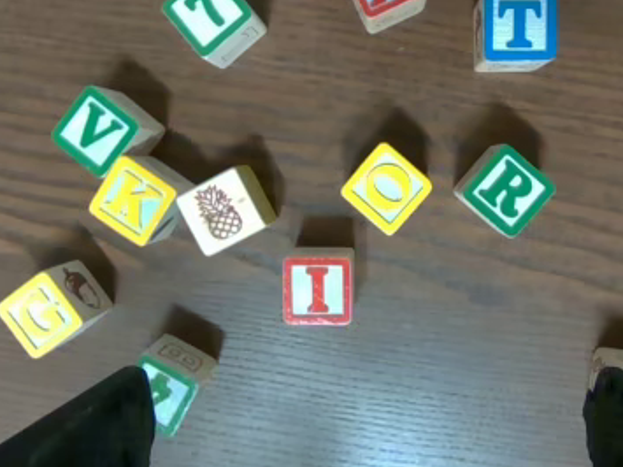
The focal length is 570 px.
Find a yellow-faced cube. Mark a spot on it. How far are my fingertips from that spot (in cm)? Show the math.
Where the fingertips would meet: pixel (358, 400), depth ≈ 9.5 cm
Yellow-faced cube: pixel (388, 188), depth ≈ 24.5 cm
Forward = object depth - fingertip depth = 24.5 - 9.5 = 15.0 cm
Right of the fingertips ≈ 1.2 cm
Down from the fingertips ≈ -3.8 cm
Straight-line distance = √(forward² + right² + down²) = √(15.0² + 1.2² + (-3.8)²) = 15.5 cm
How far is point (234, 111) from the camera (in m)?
0.28
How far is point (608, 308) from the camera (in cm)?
27.5
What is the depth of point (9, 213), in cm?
28.3
